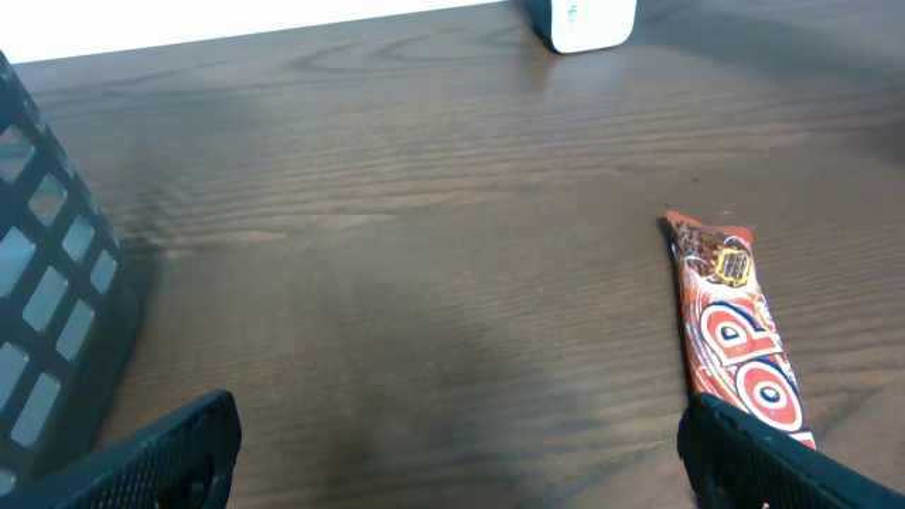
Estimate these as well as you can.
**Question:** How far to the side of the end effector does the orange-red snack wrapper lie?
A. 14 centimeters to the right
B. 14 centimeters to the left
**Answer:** A. 14 centimeters to the right

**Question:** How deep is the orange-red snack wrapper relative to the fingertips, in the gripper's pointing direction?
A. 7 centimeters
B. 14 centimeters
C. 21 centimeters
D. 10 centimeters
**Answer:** D. 10 centimeters

